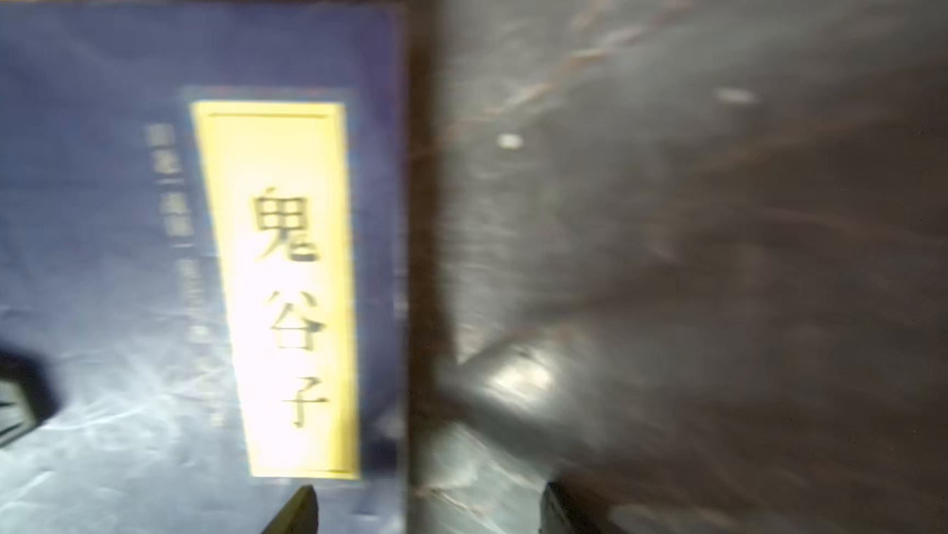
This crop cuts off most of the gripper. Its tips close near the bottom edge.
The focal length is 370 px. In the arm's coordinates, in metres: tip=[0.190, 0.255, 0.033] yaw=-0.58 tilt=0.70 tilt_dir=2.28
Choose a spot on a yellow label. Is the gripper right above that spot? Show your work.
Yellow label: pixel (282, 291)
Spot straight below the gripper: (467, 459)
Offset right in the image ~ -0.026 m
Offset up in the image ~ 0.053 m
Image right, in the arm's axes = (cos(yaw), sin(yaw)) = (cos(-0.58), sin(-0.58)) = (0.836, -0.548)
Image up, in the arm's axes = (-sin(yaw), cos(yaw)) = (0.548, 0.836)
Move = offset right * image right + offset up * image up = -0.026 * (0.836, -0.548) + 0.053 * (0.548, 0.836) = (0.007, 0.059) m
Goal = tip + move = (0.190, 0.255) + (0.007, 0.059) = (0.197, 0.314) m
Distance to move = sqrt(0.007**2 + 0.059**2) = 0.059 m
Lined up (within 0.02 m)? 0.059 >= 0.02, so no
